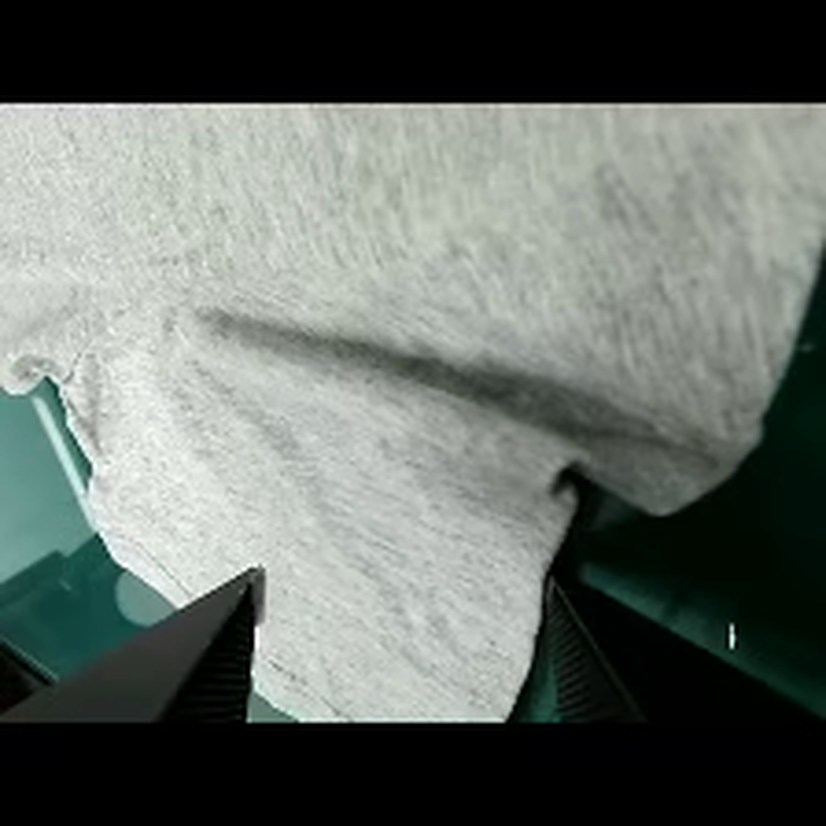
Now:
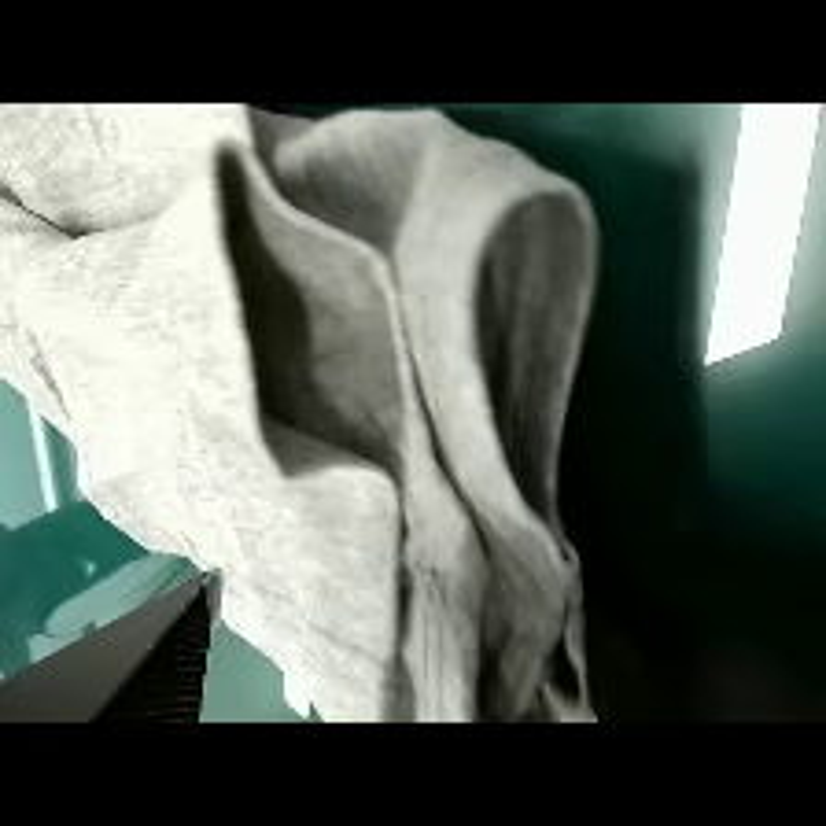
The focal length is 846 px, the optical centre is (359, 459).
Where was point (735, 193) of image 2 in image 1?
out of view
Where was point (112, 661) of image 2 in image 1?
on the gripper
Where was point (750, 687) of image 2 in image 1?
on the gripper
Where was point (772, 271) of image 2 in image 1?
out of view
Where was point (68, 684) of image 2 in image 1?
on the gripper
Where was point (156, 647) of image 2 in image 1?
on the gripper
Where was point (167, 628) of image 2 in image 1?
on the gripper
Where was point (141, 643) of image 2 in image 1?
on the gripper
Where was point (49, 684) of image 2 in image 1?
on the gripper
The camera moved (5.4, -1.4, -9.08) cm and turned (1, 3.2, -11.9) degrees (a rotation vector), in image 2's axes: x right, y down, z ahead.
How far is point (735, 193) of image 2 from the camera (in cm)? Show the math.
In image 1: out of view, so can't triangulate
Depth by eye: about 12.9 cm
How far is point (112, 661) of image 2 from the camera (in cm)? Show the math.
In image 1: it moves with the camera, so can't triangulate
Depth by eye: about 12.3 cm
